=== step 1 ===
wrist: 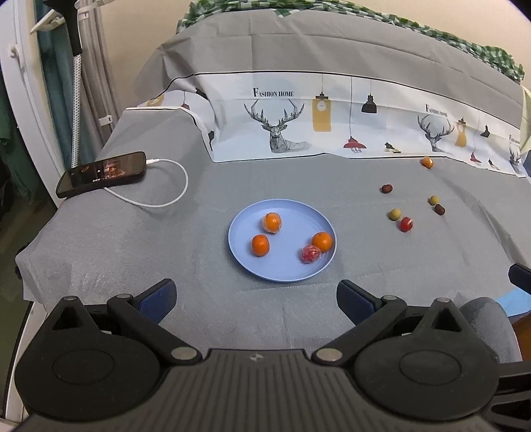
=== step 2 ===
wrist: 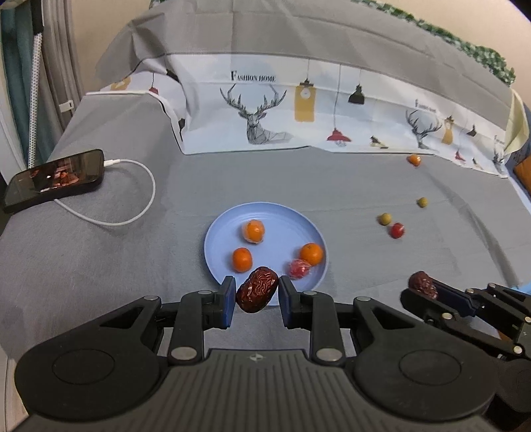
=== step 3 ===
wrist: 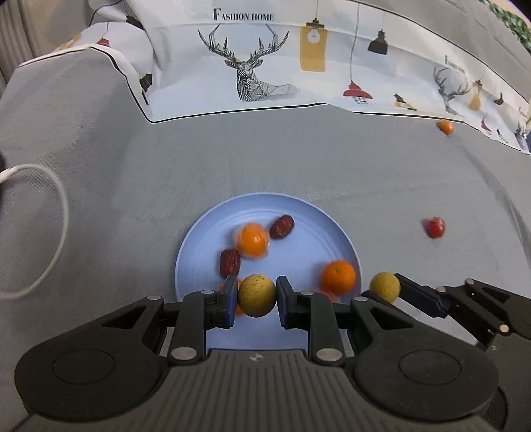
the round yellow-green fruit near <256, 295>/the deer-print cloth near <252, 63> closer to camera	The round yellow-green fruit.
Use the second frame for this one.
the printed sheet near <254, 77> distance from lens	59.8cm.
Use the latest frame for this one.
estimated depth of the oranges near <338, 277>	24.1cm.
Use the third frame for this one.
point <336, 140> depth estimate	39.3cm.
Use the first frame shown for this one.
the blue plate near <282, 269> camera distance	41.9cm.
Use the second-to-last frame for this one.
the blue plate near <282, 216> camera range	44.7cm.
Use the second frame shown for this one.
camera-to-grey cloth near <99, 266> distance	22.8cm.
